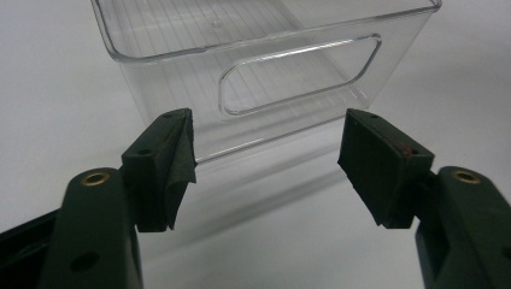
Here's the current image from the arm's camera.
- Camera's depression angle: 56°
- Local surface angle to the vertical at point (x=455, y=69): 90°
